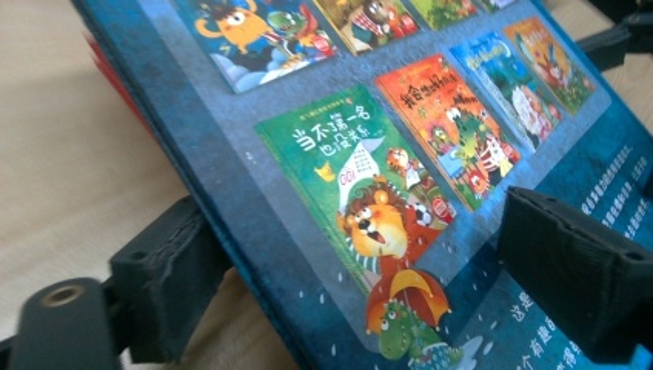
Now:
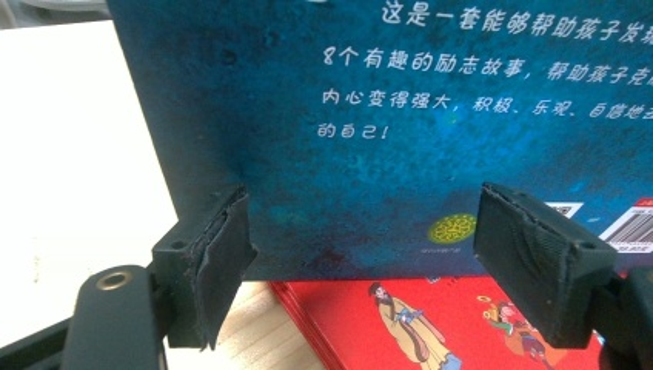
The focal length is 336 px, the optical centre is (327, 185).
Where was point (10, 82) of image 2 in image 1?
out of view
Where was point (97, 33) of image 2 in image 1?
out of view
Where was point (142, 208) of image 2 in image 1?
out of view
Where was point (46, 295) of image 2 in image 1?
out of view
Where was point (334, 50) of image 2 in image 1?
out of view
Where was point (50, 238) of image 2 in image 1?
out of view
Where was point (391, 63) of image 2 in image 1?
out of view
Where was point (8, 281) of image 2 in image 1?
out of view
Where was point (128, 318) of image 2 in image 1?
on the gripper
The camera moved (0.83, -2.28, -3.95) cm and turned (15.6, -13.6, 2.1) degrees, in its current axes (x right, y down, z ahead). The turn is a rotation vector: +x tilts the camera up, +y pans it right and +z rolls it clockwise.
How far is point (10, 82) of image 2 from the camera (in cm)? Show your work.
Same point in image 1: out of view, so can't triangulate
Depth by eye ≈ 26.1 cm
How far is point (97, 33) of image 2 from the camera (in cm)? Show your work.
Same point in image 1: out of view, so can't triangulate
Depth by eye ≈ 33.0 cm
